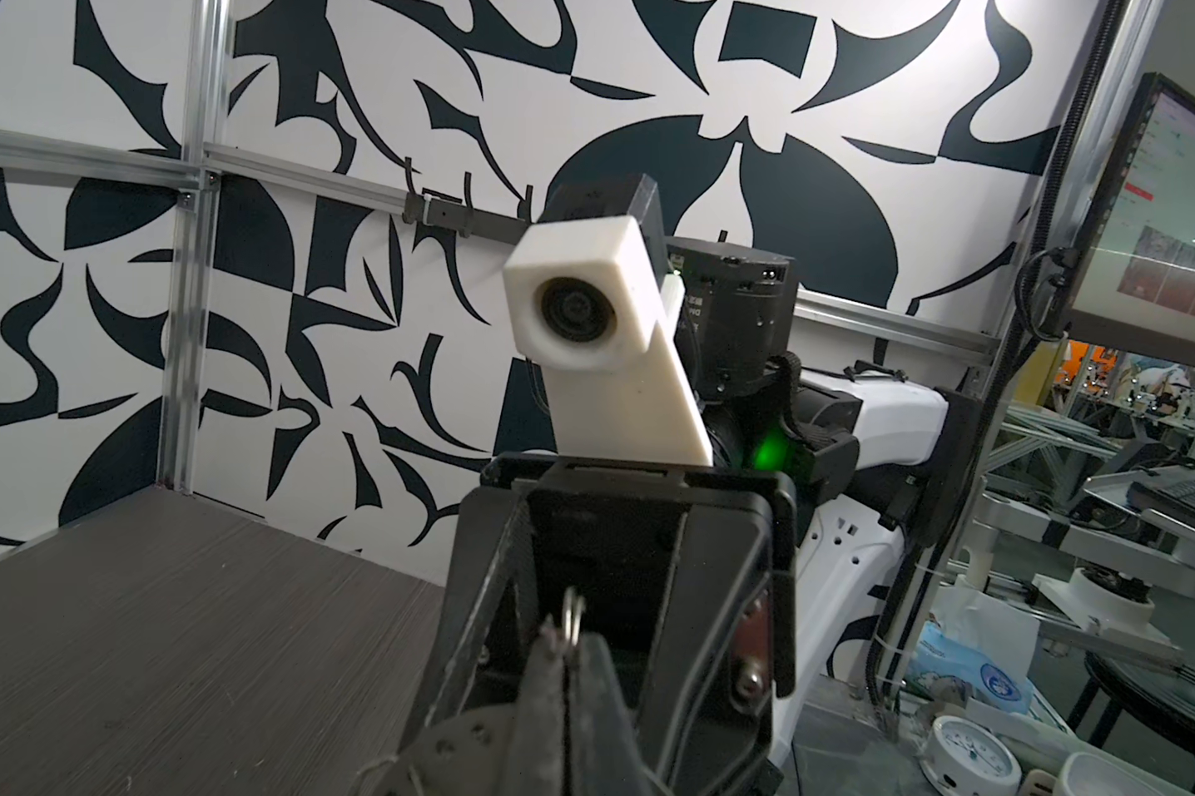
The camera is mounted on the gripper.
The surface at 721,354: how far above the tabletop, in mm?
423 mm
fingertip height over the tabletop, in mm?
388 mm
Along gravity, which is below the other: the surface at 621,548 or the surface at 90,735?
the surface at 90,735
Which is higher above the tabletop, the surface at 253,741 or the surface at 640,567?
the surface at 640,567
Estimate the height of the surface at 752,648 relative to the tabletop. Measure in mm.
365 mm
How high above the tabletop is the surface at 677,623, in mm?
381 mm
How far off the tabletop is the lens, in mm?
456 mm
